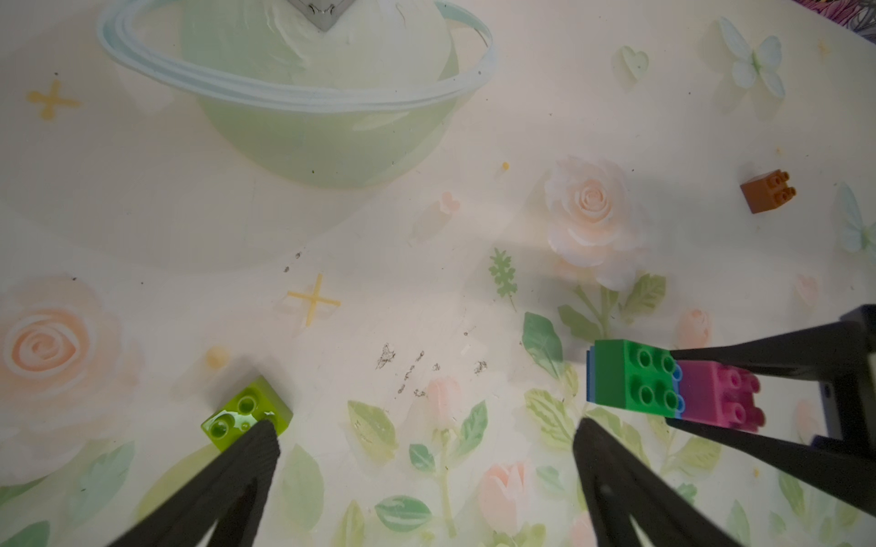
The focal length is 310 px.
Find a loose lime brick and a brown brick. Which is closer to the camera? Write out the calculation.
Loose lime brick: at (247, 411), depth ~ 16.8 cm
Brown brick: at (767, 190), depth ~ 31.3 cm
Compare the depths: 16.8 < 31.3
Closer: loose lime brick
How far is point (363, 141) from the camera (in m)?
0.23
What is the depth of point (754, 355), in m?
0.17
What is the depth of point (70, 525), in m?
0.16
